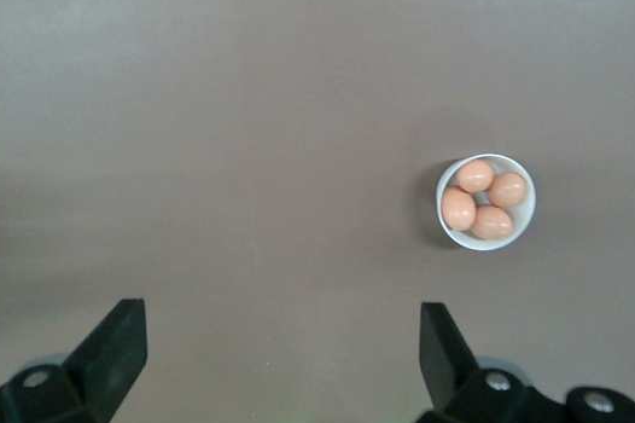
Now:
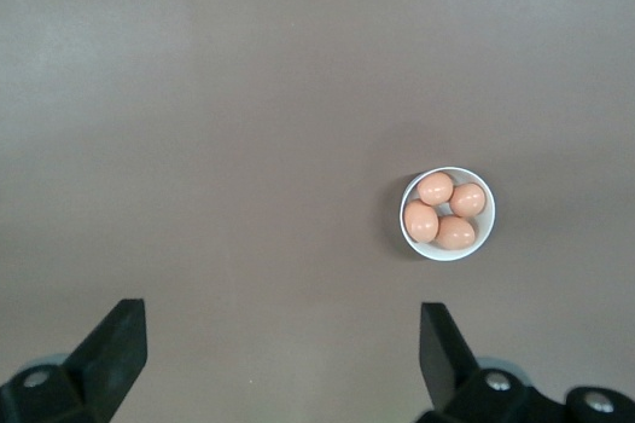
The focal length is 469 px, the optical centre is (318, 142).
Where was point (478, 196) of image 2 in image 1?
[518, 186]
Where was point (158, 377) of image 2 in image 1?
[173, 354]
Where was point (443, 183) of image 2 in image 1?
[484, 170]
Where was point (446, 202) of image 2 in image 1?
[484, 191]
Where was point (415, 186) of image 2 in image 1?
[456, 172]
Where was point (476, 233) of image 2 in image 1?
[513, 224]
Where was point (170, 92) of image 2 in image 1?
[209, 57]
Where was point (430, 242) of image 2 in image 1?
[465, 231]
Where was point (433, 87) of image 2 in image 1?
[480, 72]
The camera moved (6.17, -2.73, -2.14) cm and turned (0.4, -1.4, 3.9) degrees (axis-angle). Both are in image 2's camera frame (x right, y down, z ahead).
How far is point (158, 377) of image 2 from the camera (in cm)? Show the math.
In image 1: (173, 354)
Lens distortion: small
With the camera's turn undone = (173, 354) rotated by (-0.4, 1.4, -3.9) degrees = (200, 365)
Parallax in x = 200 - 158 = 42 px
Pixels from centre = 200 - 318 = -118 px
Depth = (focal length * move right - pixels from centre * move ahead) / parallax = (469 * 6.17 - (-118) * (-2.14)) / 42 = (2893.73 - 252.52) / 42 = 2641.21 / 42 = 62.9 cm
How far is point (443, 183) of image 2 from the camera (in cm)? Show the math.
In image 1: (484, 170)
Lens distortion: small
With the camera's turn undone = (484, 170) rotated by (-0.4, 1.4, -3.9) degrees = (499, 162)
Parallax in x = 499 - 443 = 56 px
Pixels from centre = 499 - 318 = 181 px
Depth = (focal length * move right - pixels from centre * move ahead) / parallax = (469 * 6.17 - 181 * (-2.14)) / 56 = (2893.73 - (-387.34)) / 56 = 3281.07 / 56 = 58.6 cm
